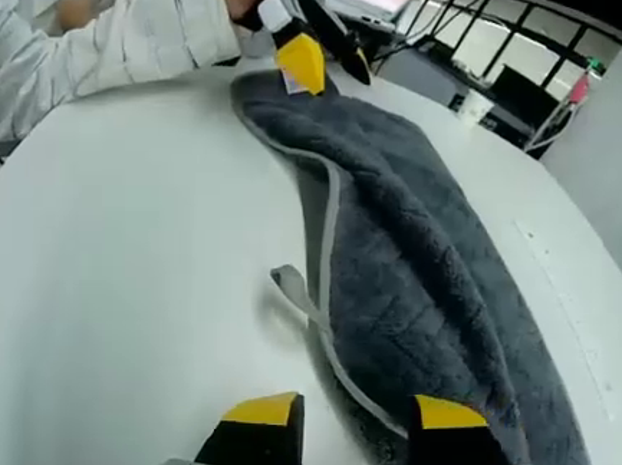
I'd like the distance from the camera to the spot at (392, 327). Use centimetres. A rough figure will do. 15 centimetres
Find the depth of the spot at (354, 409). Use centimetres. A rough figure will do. 12 centimetres
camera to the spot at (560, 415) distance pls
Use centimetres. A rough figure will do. 14 centimetres
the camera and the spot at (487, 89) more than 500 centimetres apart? No
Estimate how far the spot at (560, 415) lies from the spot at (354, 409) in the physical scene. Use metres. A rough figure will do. 0.18 metres
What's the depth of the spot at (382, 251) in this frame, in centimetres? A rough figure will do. 18 centimetres
